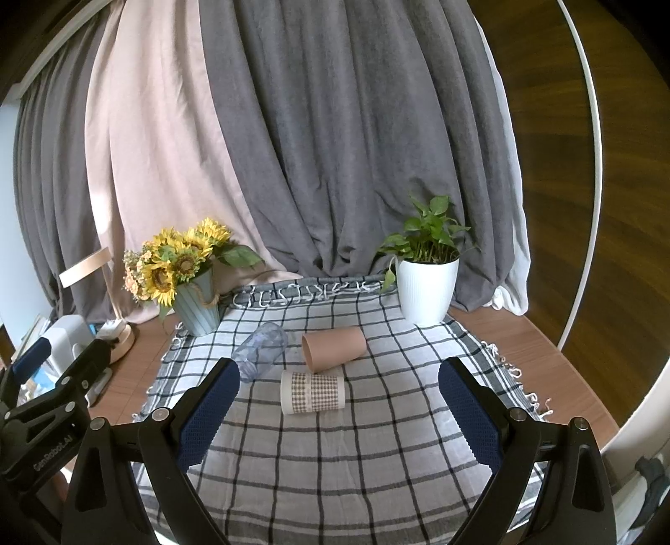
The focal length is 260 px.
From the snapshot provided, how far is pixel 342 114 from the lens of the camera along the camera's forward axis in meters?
0.467

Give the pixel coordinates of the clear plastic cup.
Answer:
[263, 350]

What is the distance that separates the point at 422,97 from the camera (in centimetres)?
43.0

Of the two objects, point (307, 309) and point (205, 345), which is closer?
point (205, 345)

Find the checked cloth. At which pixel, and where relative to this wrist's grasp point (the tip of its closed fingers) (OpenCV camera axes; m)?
(335, 452), offset (-0.006, 0.199, 0.185)

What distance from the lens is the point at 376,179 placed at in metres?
0.625

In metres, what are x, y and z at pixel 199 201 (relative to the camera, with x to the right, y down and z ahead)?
(-0.367, -0.226, 0.579)

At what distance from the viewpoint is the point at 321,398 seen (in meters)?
0.358

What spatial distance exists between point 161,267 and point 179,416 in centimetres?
48.0

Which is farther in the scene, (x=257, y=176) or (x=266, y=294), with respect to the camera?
(x=266, y=294)

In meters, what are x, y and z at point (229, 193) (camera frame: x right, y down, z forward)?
(-0.294, -0.252, 0.615)

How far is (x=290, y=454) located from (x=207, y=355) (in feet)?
1.074

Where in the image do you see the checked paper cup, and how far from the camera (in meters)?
(312, 393), 0.358 meters

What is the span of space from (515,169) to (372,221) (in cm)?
38.6

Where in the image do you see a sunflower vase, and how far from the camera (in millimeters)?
(184, 276), 451 millimeters

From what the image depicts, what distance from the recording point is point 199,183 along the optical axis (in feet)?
1.793

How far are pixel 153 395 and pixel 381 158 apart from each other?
0.766 m

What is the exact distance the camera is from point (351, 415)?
37.4 centimetres

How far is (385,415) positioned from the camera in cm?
36.6

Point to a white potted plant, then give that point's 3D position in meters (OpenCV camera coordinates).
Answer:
[426, 289], at (0.181, 0.003, 0.508)

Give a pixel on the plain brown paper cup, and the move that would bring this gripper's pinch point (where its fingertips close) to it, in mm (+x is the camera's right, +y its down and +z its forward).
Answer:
(333, 348), offset (-10, 71, 320)

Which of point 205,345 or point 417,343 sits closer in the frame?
point 417,343

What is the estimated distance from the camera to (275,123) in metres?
0.500
